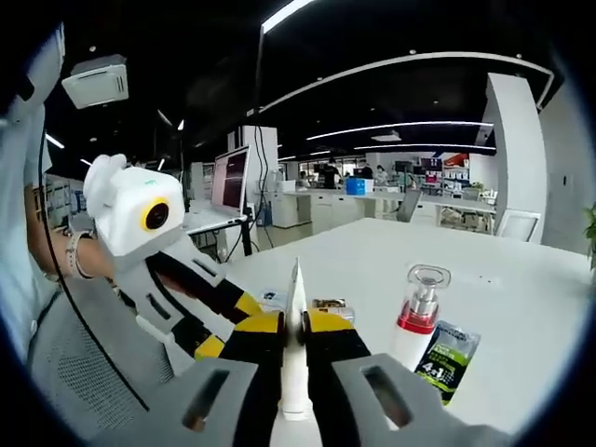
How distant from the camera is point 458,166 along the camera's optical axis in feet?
12.798

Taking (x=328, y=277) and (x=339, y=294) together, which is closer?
(x=339, y=294)

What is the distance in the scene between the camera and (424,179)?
4.081 m

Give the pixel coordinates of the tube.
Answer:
(295, 288)

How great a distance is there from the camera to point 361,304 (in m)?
0.354

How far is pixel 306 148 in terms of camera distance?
17.057 feet

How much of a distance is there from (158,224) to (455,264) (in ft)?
2.217

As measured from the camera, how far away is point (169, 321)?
0.104 meters

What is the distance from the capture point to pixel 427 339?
11.9 centimetres

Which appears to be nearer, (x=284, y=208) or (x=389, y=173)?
(x=284, y=208)

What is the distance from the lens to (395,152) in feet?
15.623

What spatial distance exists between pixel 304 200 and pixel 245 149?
11.405ft

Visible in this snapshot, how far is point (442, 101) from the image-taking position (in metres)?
2.336

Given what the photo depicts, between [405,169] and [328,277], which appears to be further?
[405,169]

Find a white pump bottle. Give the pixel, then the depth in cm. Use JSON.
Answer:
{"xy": [415, 316], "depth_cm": 12.9}

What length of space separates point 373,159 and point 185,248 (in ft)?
18.371

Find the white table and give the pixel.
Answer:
[503, 279]

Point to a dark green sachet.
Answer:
(447, 357)

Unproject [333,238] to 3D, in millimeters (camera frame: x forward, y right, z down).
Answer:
(804, 158, 65)

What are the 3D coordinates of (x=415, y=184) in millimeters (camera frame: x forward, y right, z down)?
(4200, 3008, -965)

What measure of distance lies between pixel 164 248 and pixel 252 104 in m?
0.448
